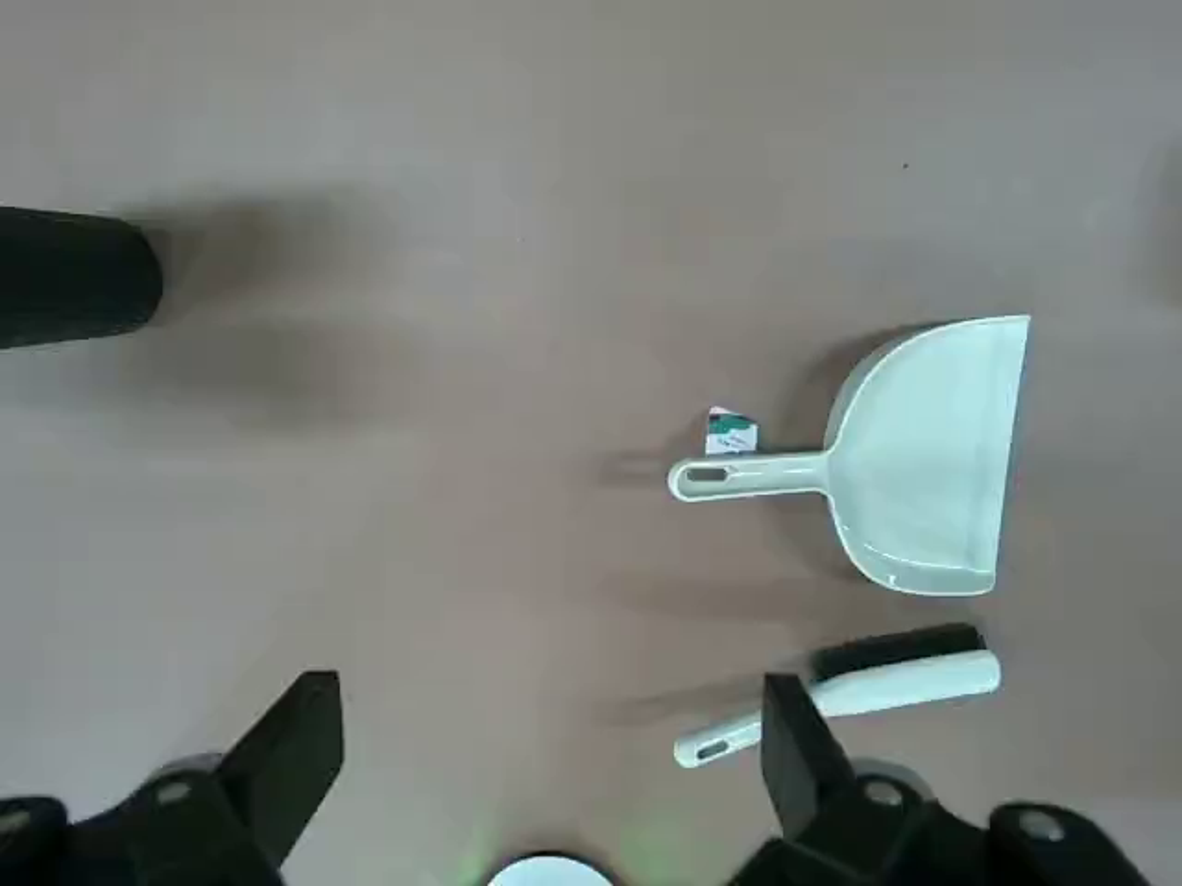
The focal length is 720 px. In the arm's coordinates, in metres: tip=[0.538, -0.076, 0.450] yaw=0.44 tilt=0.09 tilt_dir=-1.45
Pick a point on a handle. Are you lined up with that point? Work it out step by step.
Handle: pixel (715, 478)
Going straight down, the gripper lands at: (608, 398)
Offset right in the picture ~ 0.084 m
Offset up in the picture ~ -0.055 m
Picture right, in the arm's axes = (cos(yaw), sin(yaw)) = (cos(0.44), sin(0.44)) = (0.905, 0.426)
Picture up, in the arm's axes = (-sin(yaw), cos(yaw)) = (-0.426, 0.905)
Move = offset right * picture right + offset up * picture up = 0.084 * (0.905, 0.426) + (-0.055) * (-0.426, 0.905) = (0.099, -0.014) m
New position = tip + move = (0.538, -0.076) + (0.099, -0.014) = (0.637, -0.090) m
Distance to move = sqrt(0.099**2 + (-0.014)**2) = 0.100 m
Lined up (within 0.02 m)? 0.100 >= 0.02, so no
